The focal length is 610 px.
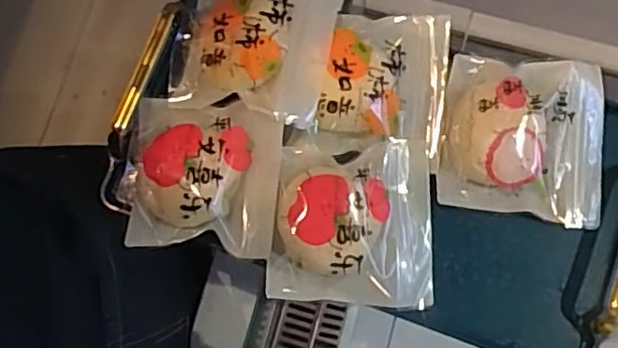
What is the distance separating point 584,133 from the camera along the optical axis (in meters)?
0.474

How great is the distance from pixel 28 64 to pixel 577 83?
1347 millimetres

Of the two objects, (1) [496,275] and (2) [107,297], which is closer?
(2) [107,297]

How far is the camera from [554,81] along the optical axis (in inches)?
18.82

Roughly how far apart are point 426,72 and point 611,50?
1.045 ft

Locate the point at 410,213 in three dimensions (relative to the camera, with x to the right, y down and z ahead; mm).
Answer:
(79, 31, 474)

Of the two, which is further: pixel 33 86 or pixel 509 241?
pixel 33 86

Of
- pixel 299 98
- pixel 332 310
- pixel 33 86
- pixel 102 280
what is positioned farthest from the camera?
pixel 33 86

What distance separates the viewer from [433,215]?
1.570 feet

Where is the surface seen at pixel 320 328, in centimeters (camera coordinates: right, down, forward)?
(1.2, 16.2, 63.6)

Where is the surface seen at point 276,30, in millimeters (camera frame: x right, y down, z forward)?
(-25, -109, 463)

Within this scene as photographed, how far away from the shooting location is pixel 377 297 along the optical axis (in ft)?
1.500

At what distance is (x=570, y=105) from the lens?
18.60 inches

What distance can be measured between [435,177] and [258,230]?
0.145 m

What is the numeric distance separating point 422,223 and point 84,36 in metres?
1.189

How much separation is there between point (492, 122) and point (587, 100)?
0.086 metres

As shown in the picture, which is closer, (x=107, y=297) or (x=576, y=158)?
(x=107, y=297)

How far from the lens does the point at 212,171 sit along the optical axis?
451 millimetres

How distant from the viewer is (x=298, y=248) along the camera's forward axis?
0.443 metres

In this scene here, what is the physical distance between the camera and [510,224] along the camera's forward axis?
0.475m

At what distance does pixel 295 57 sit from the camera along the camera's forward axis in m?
0.461

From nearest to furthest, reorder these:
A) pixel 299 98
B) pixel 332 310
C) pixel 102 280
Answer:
pixel 102 280, pixel 299 98, pixel 332 310

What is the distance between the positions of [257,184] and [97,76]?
1086 millimetres
